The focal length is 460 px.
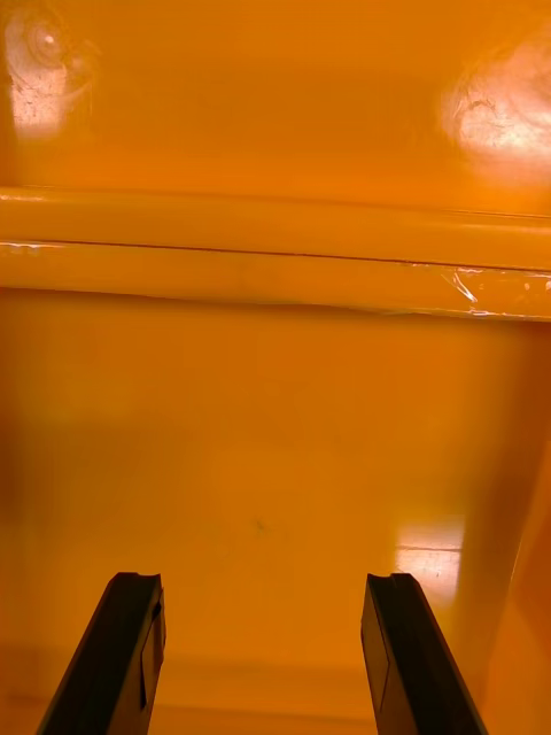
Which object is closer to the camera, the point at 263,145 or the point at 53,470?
the point at 263,145

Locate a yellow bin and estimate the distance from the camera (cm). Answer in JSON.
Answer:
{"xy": [276, 438], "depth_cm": 23.0}

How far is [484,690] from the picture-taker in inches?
10.83

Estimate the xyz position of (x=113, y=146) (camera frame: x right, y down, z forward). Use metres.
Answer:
(-0.066, -0.095, 0.194)

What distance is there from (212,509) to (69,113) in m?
0.20

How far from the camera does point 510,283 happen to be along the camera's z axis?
14.6 cm

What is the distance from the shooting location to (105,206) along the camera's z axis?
0.14 m

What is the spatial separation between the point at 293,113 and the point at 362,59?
0.110 feet

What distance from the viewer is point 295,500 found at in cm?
24.0

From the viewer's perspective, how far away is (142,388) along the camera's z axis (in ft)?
0.74

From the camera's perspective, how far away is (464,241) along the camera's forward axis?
0.14 metres

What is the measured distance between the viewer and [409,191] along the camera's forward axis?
0.20 meters

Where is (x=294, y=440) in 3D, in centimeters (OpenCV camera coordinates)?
(1.5, 3.7, 23.0)

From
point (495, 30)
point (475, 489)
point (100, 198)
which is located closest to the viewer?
point (100, 198)

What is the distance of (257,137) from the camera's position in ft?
0.63

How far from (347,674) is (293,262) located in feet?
0.85

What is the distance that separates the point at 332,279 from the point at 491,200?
102 mm

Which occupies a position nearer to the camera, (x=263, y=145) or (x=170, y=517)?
(x=263, y=145)

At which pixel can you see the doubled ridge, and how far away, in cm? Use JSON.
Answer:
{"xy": [276, 248], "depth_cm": 14.3}
